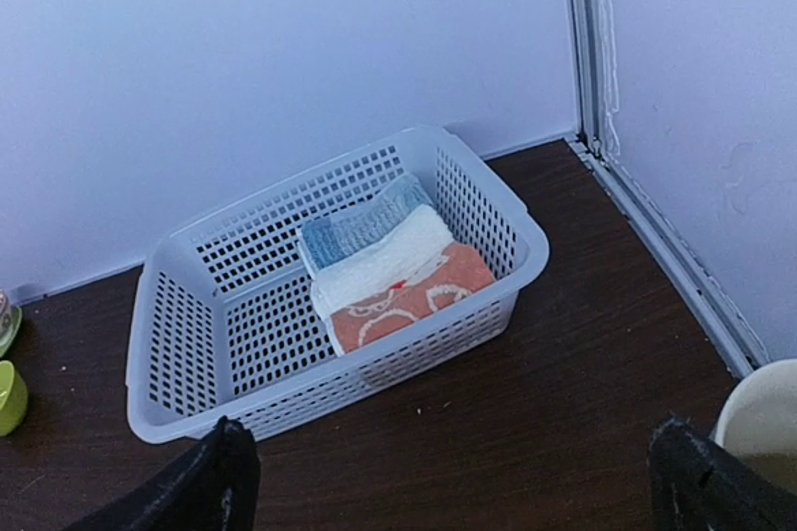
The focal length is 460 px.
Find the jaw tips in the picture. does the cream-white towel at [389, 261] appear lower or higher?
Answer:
Higher
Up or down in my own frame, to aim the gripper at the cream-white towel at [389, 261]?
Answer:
Down
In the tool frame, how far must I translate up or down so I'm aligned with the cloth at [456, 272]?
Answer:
9.8 centimetres down
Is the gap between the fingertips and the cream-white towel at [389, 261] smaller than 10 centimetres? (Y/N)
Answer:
N
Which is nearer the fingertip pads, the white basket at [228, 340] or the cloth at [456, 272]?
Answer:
The cloth
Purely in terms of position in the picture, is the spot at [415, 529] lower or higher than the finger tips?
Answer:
Lower
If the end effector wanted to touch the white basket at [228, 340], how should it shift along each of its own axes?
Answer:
22.9 centimetres to the left; 22.0 centimetres down; 28.1 centimetres forward
